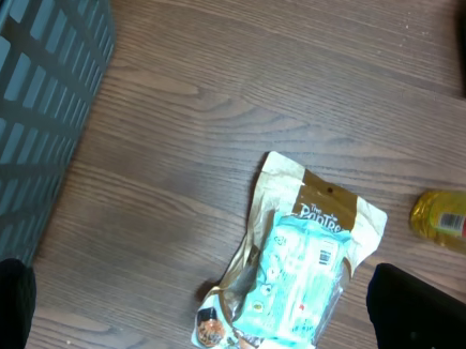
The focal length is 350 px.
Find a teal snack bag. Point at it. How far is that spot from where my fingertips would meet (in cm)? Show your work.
Where the fingertips would meet: pixel (191, 280), depth ≈ 9.5 cm
Teal snack bag: pixel (314, 227), depth ≈ 34.8 cm
Ahead = object depth - fingertip depth = 34.8 - 9.5 = 25.3 cm
Right of the fingertips ≈ 12.0 cm
Down from the fingertips ≈ 3.7 cm
Distance = √(ahead² + right² + down²) = √(25.3² + 12.0² + 3.7²) = 28.2 cm
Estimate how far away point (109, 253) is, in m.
0.388
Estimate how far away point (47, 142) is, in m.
0.286
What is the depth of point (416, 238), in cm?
39.3
